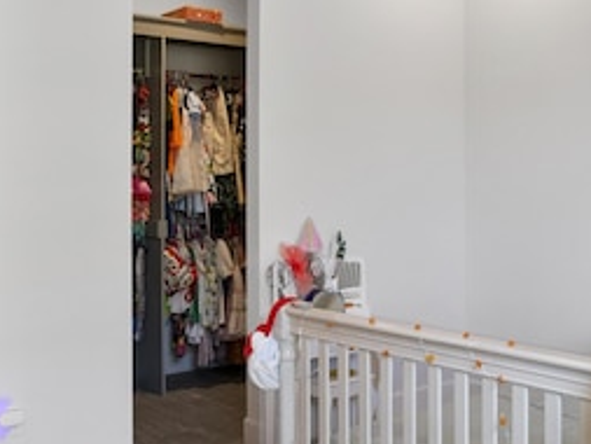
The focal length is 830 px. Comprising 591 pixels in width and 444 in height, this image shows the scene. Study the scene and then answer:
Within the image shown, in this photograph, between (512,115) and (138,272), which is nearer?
(512,115)

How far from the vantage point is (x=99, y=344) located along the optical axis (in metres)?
3.55

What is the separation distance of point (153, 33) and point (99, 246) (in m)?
1.84

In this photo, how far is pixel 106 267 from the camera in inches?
140

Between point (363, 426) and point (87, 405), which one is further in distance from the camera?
point (87, 405)

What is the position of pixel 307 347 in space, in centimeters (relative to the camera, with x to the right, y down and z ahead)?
(4, 37, 248)

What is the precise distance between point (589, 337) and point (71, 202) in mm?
2432

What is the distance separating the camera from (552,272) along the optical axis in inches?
162

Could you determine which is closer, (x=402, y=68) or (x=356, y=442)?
(x=356, y=442)

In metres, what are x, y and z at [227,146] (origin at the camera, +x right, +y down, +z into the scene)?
(-0.39, -0.46, 5.23)

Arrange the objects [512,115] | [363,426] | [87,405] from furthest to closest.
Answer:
1. [512,115]
2. [87,405]
3. [363,426]

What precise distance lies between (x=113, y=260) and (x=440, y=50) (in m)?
2.13

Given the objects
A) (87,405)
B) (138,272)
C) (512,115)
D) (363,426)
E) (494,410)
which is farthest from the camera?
(138,272)

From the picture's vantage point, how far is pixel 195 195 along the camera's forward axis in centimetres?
512

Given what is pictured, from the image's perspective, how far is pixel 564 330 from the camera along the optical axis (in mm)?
4023

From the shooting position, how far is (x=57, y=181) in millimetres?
3450

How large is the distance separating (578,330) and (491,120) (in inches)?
49.5

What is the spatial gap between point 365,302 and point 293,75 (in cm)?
115

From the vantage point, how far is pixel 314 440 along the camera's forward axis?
8.96 ft

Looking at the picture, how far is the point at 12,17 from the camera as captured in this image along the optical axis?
11.0 feet

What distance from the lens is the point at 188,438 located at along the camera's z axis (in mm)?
4215

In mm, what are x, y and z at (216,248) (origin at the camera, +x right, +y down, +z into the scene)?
(-470, 172, 5263)

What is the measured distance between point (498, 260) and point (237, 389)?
187 centimetres
